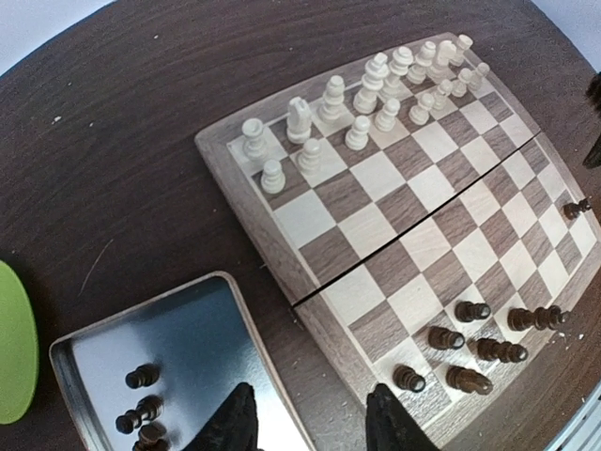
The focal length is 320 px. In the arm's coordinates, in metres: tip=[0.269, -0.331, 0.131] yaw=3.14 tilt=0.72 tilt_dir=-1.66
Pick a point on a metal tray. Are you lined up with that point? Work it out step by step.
Metal tray: at (194, 329)
Going straight down, the gripper lands at: (299, 361)
Error right in the picture ≈ -0.074 m
Error up in the picture ≈ 0.020 m
Picture right, in the arm's axes = (cos(yaw), sin(yaw)) = (cos(3.14), sin(3.14)) = (-1.000, 0.002)
Picture up, in the arm's axes = (-sin(yaw), cos(yaw)) = (-0.002, -1.000)
Move = error right × picture right + error up × picture up = -0.074 × (-1.000, 0.002) + 0.020 × (-0.002, -1.000) = (0.074, -0.020) m
New position = tip + move = (0.269, -0.331) + (0.074, -0.020) = (0.343, -0.351) m
Distance to move = √(0.074² + (-0.020)²) = 0.077 m
Lined up (within 0.02 m)? 0.077 ≥ 0.02, so no
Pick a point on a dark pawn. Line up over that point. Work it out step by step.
Dark pawn: at (468, 312)
Going straight down, the gripper lands at: (299, 361)
Error right in the picture ≈ 0.108 m
Error up in the picture ≈ 0.029 m
Picture right, in the arm's axes = (cos(yaw), sin(yaw)) = (cos(3.14), sin(3.14)) = (-1.000, 0.002)
Picture up, in the arm's axes = (-sin(yaw), cos(yaw)) = (-0.002, -1.000)
Move = error right × picture right + error up × picture up = 0.108 × (-1.000, 0.002) + 0.029 × (-0.002, -1.000) = (-0.108, -0.029) m
New position = tip + move = (0.269, -0.331) + (-0.108, -0.029) = (0.161, -0.360) m
Distance to move = √((-0.108)² + (-0.029)²) = 0.112 m
Lined up before moving (within 0.02 m)? 0.112 ≥ 0.02, so no
